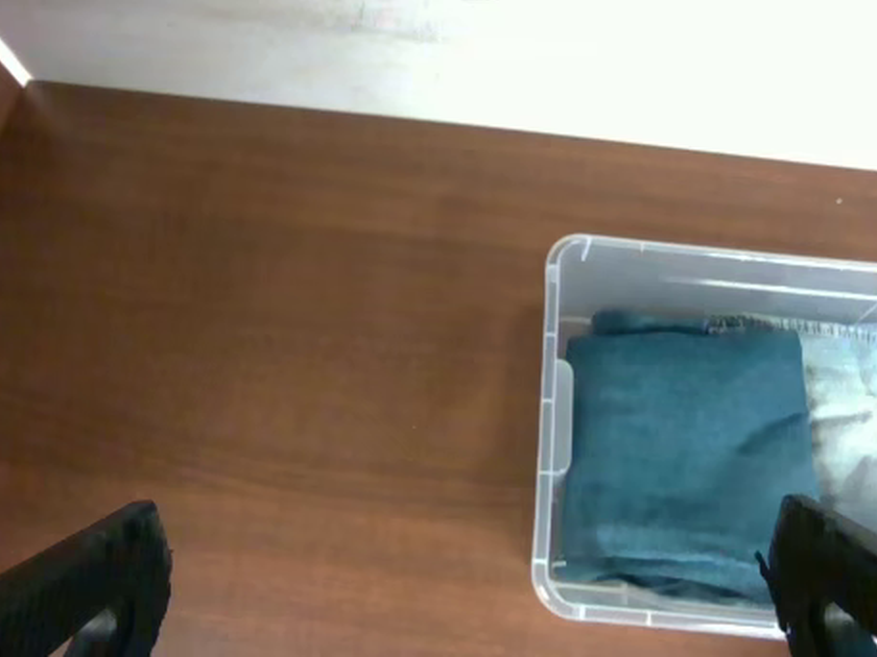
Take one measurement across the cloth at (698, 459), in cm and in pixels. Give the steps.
Physical size ~ 18.4 cm
Edges: (573, 453), (812, 465)
Size in pixels = sqrt((812 - 573)**2 + (465 - 453)**2) = 239 px
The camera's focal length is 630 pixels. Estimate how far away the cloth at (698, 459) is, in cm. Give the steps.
Distance from the camera = focal length * physical size / size in pixels = 630 * 18.4 / 239 = 48.5 cm
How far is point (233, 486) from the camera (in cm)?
54.4
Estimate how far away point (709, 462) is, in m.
0.473
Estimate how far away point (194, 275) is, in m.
0.623
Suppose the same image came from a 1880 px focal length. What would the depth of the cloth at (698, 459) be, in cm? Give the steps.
Distance from the camera = focal length * physical size / size in pixels = 1880 * 18.4 / 239 = 144.7 cm
